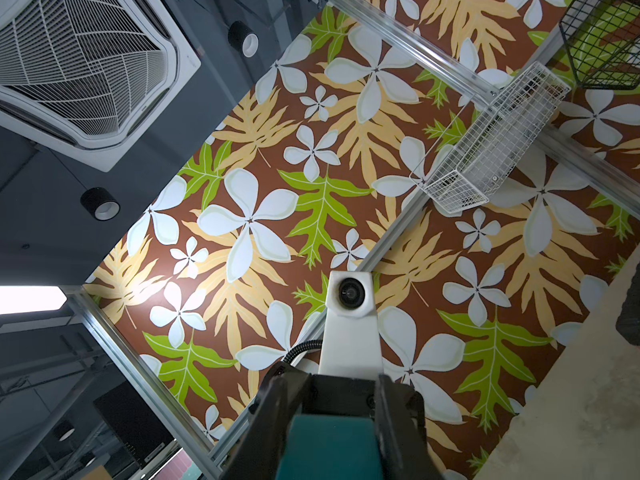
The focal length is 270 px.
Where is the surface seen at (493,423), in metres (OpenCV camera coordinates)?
(0.373, 0.370, 0.574)

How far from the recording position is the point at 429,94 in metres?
0.687

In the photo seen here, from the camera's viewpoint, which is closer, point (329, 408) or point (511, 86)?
point (329, 408)

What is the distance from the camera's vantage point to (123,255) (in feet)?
2.360

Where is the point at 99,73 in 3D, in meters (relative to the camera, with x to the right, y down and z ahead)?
(-1.176, -0.832, 1.459)

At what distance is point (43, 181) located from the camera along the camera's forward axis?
1890mm

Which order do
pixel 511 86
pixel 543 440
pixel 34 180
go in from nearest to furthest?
pixel 543 440 → pixel 511 86 → pixel 34 180

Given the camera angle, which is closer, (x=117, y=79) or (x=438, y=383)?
(x=438, y=383)

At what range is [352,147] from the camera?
692mm

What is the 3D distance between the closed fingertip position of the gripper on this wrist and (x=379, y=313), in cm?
56.9

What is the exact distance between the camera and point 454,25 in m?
0.592

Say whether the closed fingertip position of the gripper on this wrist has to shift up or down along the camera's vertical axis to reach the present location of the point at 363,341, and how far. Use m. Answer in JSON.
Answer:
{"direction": "down", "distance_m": 0.020}

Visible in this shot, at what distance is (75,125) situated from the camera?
1526mm

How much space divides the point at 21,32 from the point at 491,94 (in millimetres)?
1814

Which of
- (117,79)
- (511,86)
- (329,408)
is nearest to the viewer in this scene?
(329,408)

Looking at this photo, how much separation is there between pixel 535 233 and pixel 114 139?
221.5 centimetres

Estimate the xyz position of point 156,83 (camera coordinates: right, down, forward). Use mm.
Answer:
(-1040, -932, 1732)

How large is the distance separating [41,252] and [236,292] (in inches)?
94.66

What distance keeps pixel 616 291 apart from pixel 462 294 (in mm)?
271

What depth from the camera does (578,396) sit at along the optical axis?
0.444 metres

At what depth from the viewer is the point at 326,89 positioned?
2.375ft

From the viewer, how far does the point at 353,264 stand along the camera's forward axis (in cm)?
64.9

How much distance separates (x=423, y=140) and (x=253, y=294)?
1.819ft

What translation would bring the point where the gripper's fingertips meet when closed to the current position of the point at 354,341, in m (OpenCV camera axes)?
(0.024, 0.020, 0.105)

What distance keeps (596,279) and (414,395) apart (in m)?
0.699

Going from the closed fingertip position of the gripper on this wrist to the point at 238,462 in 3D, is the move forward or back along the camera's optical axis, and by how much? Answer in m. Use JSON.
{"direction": "back", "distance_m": 0.032}
